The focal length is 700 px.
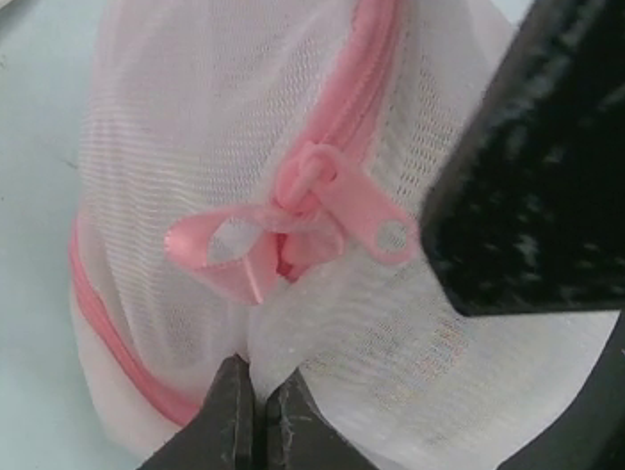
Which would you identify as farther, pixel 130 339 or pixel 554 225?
pixel 130 339

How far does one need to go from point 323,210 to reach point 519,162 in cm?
4.5

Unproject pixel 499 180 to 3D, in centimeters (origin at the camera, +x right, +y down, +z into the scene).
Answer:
(1.7, -0.5, 6.6)

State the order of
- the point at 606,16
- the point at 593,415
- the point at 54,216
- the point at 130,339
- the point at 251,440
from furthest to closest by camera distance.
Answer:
the point at 54,216 → the point at 593,415 → the point at 130,339 → the point at 251,440 → the point at 606,16

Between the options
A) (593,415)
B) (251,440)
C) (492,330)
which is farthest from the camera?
(593,415)

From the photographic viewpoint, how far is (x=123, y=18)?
0.16 m

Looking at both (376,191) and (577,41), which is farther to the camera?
(376,191)

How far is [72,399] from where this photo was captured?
277mm

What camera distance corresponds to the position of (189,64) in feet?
0.47

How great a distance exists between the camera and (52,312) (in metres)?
0.29

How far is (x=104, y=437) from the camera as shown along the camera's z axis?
0.27 m

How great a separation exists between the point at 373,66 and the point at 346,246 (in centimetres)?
2.9

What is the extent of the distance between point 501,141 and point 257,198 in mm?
65

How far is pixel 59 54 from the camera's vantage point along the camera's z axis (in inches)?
12.87

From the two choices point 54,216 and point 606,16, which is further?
point 54,216

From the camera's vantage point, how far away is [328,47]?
119 millimetres

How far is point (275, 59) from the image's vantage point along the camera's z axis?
127mm

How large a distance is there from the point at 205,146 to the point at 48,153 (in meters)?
0.20

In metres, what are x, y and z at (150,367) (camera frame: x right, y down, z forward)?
(-0.040, 0.033, 0.169)

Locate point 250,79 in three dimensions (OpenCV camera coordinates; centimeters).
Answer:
(-1.2, -2.9, 13.1)

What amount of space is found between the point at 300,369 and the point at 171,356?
47 millimetres

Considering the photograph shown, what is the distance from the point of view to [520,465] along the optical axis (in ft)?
0.89
